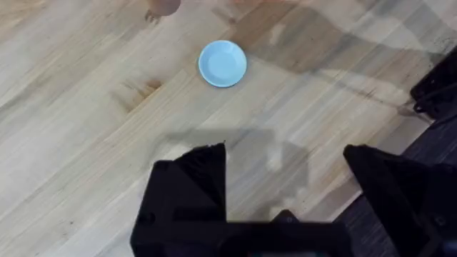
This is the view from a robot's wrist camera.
Quick one: depth of the light-blue plate? A rough figure will do.
Depth: 435 millimetres.

Tell me the width of the light-blue plate in the real world. A rough figure will do.
That'd be about 81 millimetres.

